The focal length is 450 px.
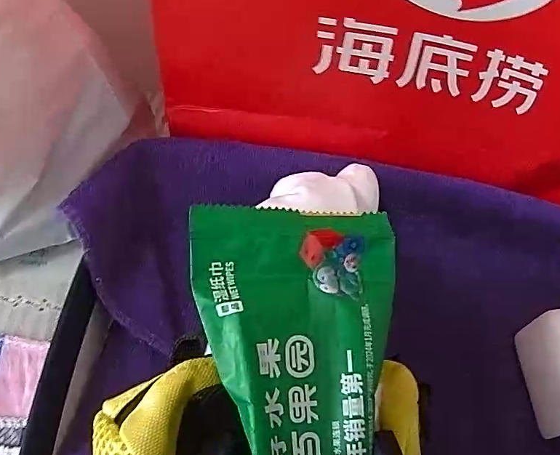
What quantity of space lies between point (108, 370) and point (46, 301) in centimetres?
5.8

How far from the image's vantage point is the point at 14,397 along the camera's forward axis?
152 millimetres

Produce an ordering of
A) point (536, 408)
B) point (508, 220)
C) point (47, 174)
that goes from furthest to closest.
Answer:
point (508, 220)
point (47, 174)
point (536, 408)

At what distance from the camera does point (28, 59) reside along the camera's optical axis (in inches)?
5.83

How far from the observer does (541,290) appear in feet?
0.642

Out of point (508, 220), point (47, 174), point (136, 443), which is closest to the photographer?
point (136, 443)

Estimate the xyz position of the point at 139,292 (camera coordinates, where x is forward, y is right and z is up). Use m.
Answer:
(0.170, -0.056, -0.024)

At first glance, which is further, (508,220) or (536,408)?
(508,220)

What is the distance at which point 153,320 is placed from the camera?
0.165 metres

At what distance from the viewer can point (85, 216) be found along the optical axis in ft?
0.540

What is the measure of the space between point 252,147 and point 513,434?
16.7cm

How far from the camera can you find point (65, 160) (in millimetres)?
182

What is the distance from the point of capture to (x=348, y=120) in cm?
19.3

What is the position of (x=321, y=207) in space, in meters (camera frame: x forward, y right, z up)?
(0.148, 0.014, 0.007)

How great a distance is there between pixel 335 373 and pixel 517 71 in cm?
14.4

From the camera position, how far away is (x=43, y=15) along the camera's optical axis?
0.491 ft

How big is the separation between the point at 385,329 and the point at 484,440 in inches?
3.31

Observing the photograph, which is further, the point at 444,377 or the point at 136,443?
the point at 444,377

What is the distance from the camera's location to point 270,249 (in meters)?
0.113

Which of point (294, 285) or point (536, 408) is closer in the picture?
point (294, 285)

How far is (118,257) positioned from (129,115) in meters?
0.081

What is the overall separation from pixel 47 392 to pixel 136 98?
0.492 ft

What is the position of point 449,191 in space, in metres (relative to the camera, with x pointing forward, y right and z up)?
(0.199, 0.078, 0.019)
